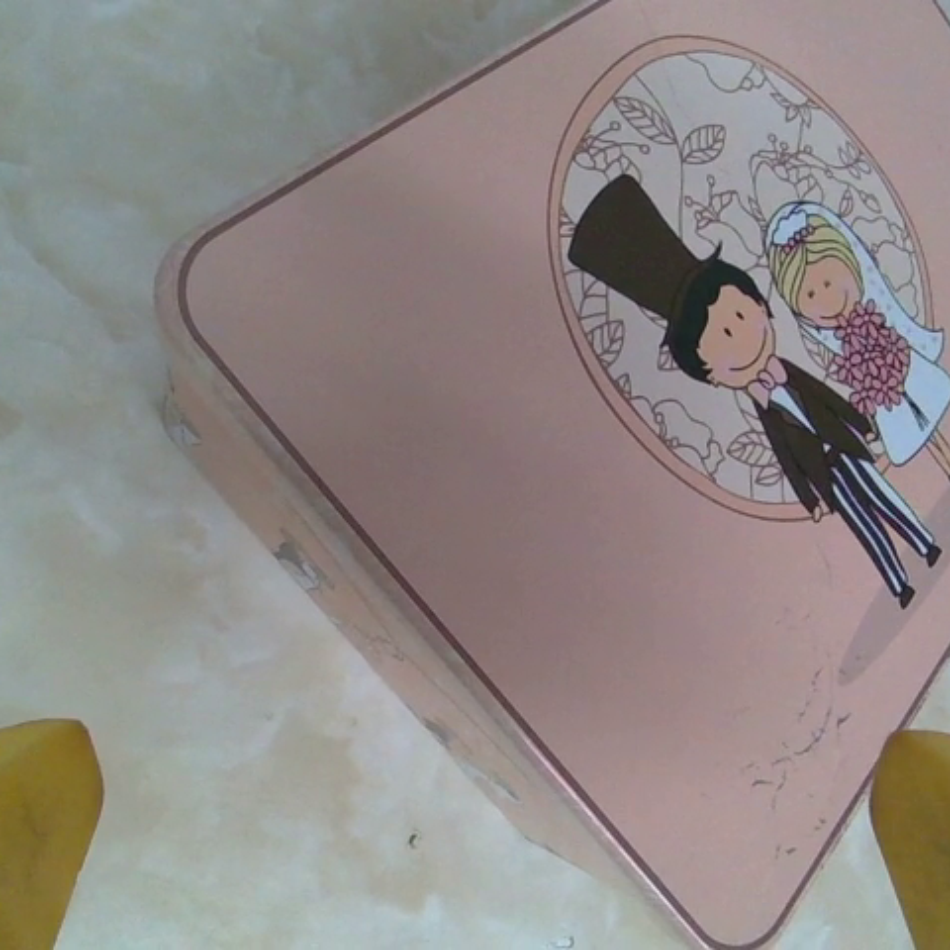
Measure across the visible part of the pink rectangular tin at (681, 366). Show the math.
Physical size ≈ 17.4 cm
Edge pixels: (441, 93), (940, 661)
Size in pixels = √((940 − 441)² + (661 − 93)²) = 756 px
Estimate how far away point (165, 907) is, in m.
0.190
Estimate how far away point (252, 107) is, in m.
0.233
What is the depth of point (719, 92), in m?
0.189
